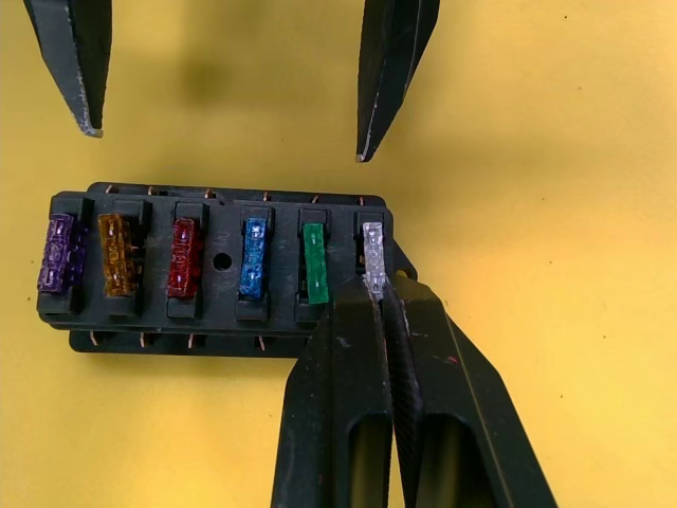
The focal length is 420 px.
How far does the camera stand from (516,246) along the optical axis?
0.447 feet

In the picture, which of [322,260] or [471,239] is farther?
[471,239]

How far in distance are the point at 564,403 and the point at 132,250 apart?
0.13m

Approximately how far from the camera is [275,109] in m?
0.14

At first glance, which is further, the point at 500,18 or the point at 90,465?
the point at 500,18

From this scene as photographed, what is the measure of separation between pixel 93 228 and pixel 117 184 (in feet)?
0.07

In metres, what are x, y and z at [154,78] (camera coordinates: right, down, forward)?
(-0.061, -0.057, 0.135)

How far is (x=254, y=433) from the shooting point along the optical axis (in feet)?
0.39

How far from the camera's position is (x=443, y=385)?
62 mm

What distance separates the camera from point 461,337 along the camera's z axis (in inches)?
2.86

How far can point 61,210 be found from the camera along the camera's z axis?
0.337 feet

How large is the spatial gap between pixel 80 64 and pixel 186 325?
0.224 feet

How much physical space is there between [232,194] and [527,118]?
0.10 meters

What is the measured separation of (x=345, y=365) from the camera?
0.07m

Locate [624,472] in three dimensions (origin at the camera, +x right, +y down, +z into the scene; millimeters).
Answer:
(88, 68, 126)

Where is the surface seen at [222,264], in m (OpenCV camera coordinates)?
(-0.030, 0.003, 0.108)

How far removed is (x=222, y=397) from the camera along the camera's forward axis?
4.73 inches

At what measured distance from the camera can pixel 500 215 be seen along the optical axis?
13.7 centimetres

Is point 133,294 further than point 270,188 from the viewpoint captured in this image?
No

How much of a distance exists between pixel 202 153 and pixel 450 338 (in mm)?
100

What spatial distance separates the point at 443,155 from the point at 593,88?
0.216 ft
